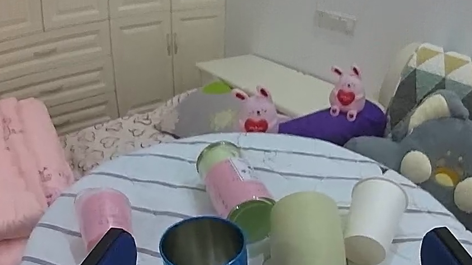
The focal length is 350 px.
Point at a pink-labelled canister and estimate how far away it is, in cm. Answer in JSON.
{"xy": [238, 196], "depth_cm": 37.0}
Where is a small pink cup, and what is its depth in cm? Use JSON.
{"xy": [102, 208], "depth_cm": 33.2}
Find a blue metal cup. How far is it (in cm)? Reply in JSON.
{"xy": [204, 251], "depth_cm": 26.5}
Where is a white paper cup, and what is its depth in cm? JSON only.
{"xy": [378, 206], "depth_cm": 36.6}
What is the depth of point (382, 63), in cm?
140.4
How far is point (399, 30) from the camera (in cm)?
129.2
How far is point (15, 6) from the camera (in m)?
1.35
